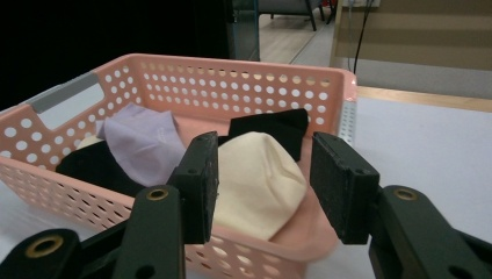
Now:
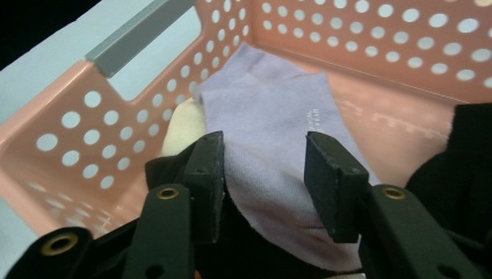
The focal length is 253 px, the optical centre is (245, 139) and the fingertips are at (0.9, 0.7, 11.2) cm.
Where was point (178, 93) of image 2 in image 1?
[85, 131]
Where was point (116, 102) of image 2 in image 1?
[42, 128]
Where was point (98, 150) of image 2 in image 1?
[24, 155]
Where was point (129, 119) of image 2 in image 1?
[49, 139]
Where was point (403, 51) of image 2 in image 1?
[220, 102]
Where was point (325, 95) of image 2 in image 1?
[169, 121]
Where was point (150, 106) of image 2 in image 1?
[65, 135]
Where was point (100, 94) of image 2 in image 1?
[31, 121]
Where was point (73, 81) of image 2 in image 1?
[15, 112]
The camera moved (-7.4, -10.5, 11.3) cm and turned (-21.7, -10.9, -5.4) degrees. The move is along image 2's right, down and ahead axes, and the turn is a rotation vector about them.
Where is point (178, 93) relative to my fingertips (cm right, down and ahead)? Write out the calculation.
Match in image 1: (85, 131)
Lens distortion: small
Corrected for the turn = (85, 131) rotated by (21.7, 10.9, 5.4) degrees = (141, 21)
Shift in y = 21 - 93 = -72 px
Pixels from centre = 21 - 139 = -118 px
Depth = (focal length · move down - pixels from centre · move ahead) / shift = (253 · (-10.5) - (-118) · 11.3) / (-72) = (-2656.5 - (-1333.4)) / (-72) = -1323.1 / (-72) = 18.4 cm
Right of the camera = (x - centre x) · depth / focal length = (178 - 245) · 18.4 / 253 = -4.9 cm
Down from the camera = (y - centre y) · depth / focal length = (93 - 139) · 18.4 / 253 = -3.3 cm
From the fingertips = (right, down, depth) - fingertips = (-4.9, -3.3, 18.4) - (0.9, 0.7, 11.2) = (-5.8, -4.0, 7.2) cm
Between the fingers? no
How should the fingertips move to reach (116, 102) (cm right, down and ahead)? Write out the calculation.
Match in image 1: (42, 128)
Lens distortion: small
Corrected for the turn = (42, 128) rotated by (21.7, 10.9, 5.4) degrees = (102, 16)
Shift in y = 16 - 102 = -86 px
Pixels from centre = 16 - 139 = -123 px
Depth = (focal length · move down - pixels from centre · move ahead) / shift = (253 · (-10.5) - (-123) · 11.3) / (-86) = (-2656.5 - (-1389.9)) / (-86) = -1266.6 / (-86) = 14.7 cm
Right of the camera = (x - centre x) · depth / focal length = (116 - 245) · 14.7 / 253 = -7.5 cm
Down from the camera = (y - centre y) · depth / focal length = (102 - 139) · 14.7 / 253 = -2.1 cm
From the fingertips = (right, down, depth) - fingertips = (-7.5, -2.1, 14.7) - (0.9, 0.7, 11.2) = (-8.4, -2.8, 3.5) cm
Between the fingers? no
